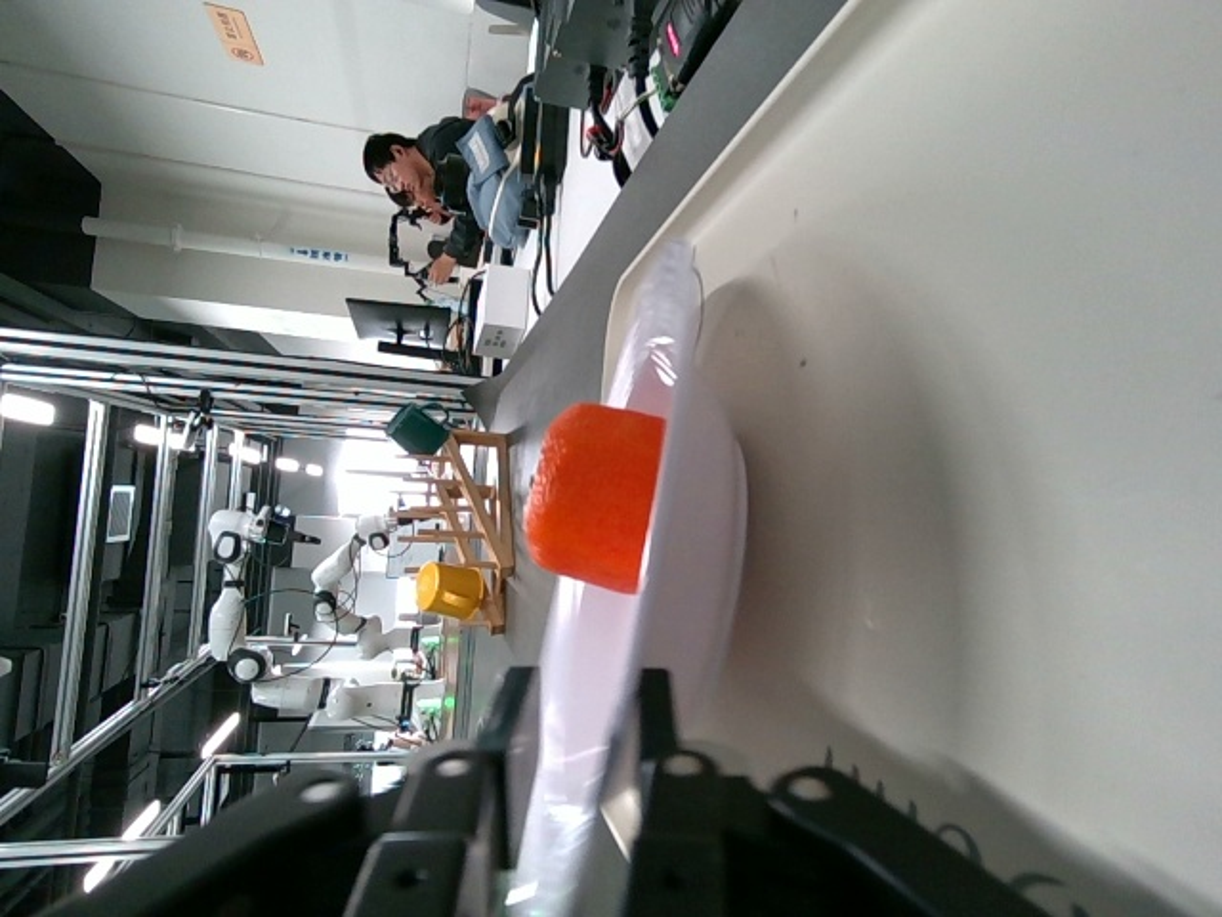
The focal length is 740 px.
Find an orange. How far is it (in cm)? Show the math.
Position in the image: (594, 491)
Edges: (576, 579), (607, 408)
Apparent size = √((607 − 576)² + (579 − 408)²) = 174 px
Real size ≈ 5.5 cm
Depth = focal length × real size / apparent size = 740 × 5.5 / 174 = 23.4 cm
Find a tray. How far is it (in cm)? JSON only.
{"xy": [1012, 365], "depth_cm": 12.7}
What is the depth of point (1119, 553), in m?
0.10
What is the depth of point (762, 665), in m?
0.20
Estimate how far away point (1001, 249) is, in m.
0.13
